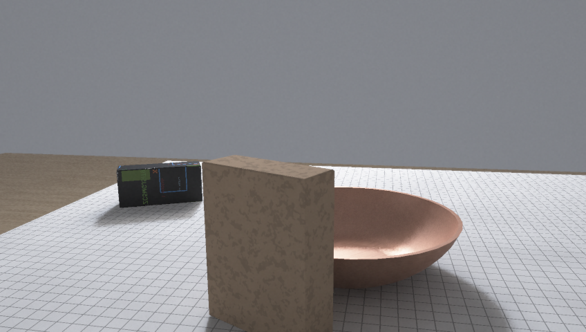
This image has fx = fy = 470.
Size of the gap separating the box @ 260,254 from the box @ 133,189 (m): 0.244 meters
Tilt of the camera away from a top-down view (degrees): 78°
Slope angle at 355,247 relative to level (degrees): 0°
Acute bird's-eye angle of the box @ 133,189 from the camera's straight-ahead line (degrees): 74°
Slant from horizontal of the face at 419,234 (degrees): 44°
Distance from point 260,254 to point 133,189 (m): 0.310 meters
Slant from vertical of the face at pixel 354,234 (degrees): 60°
